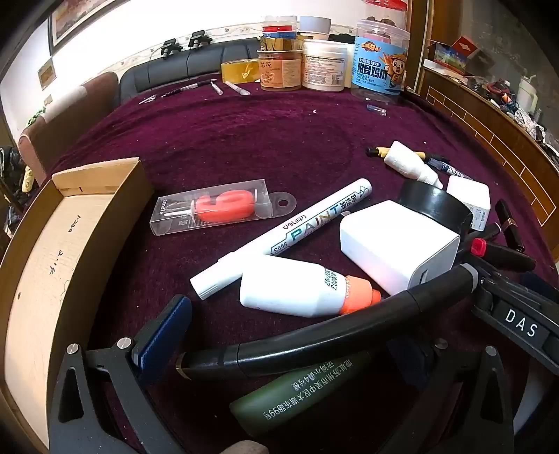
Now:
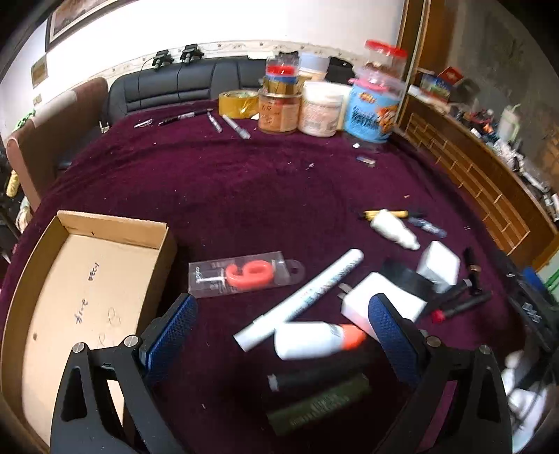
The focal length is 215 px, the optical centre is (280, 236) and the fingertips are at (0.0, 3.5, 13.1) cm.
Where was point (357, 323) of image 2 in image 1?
[363, 266]
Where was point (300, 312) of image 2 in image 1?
[283, 248]
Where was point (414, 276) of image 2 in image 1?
[443, 198]
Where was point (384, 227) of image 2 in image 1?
[400, 160]
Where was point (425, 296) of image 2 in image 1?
[457, 228]
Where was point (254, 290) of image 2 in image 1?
[229, 223]
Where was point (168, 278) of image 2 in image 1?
[138, 221]
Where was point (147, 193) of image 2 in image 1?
[138, 150]
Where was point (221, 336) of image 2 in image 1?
[178, 277]
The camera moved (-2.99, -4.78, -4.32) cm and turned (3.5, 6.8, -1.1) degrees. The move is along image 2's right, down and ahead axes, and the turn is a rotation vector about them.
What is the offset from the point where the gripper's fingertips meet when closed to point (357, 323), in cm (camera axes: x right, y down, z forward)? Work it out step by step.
Same point in image 1: (363, 266)
Lens distortion: too large to triangulate
Depth by eye ≈ 16.1 cm
Right of the camera ≈ 6.4 cm
Down from the camera ≈ 7.3 cm
Offset = (right, down, depth) - fingertips = (6.4, 7.3, 16.1) - (0.0, 3.5, 13.1) = (6.4, 3.8, 3.0) cm
Between the fingers? no
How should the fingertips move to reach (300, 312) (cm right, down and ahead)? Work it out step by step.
Same point in image 1: (283, 248)
Lens distortion: small
Without the rotation = (283, 248) rotated by (-3.5, -6.8, 1.1) degrees = (257, 261)
Disparity in y = 261 - 312 = -51 px
Pixels from centre = 261 - 236 = 25 px
Depth = (focal length * move down - pixels from centre * move ahead) / disparity = (215 * (-4.78) - 25 * (-4.32)) / (-51) = (-1027.7 - (-108)) / (-51) = -919.7 / (-51) = 18.0 cm
Right of the camera ≈ 1.8 cm
Down from the camera ≈ 6.7 cm
Offset = (right, down, depth) - fingertips = (1.8, 6.7, 18.0) - (0.0, 3.5, 13.1) = (1.8, 3.2, 4.9) cm
Between the fingers? no
